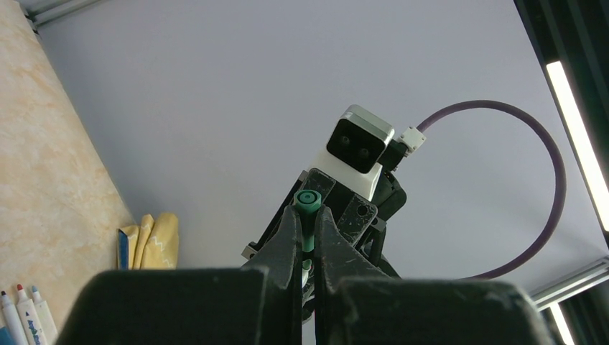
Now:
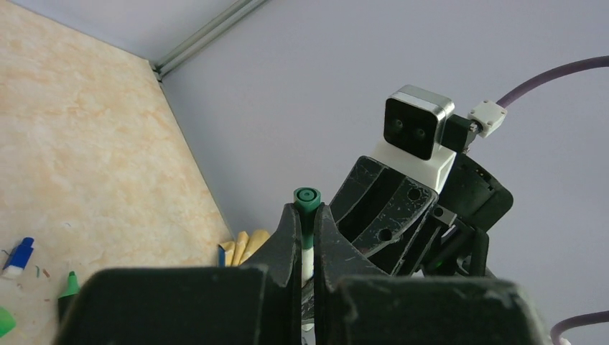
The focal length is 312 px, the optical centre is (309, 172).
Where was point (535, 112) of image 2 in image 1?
[420, 117]
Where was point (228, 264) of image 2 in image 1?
[133, 250]
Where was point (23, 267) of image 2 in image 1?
out of view
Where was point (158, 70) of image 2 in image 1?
[32, 17]
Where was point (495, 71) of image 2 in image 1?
[393, 78]
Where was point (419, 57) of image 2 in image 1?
[333, 54]
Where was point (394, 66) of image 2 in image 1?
[310, 59]
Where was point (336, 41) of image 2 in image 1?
[256, 24]
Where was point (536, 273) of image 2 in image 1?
[411, 247]
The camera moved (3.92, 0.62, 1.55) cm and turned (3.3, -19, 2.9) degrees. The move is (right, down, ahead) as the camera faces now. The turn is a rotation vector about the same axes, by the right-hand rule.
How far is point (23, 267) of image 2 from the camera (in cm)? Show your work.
Match in image 1: out of view, so can't triangulate
Estimated depth ≈ 29.5 cm
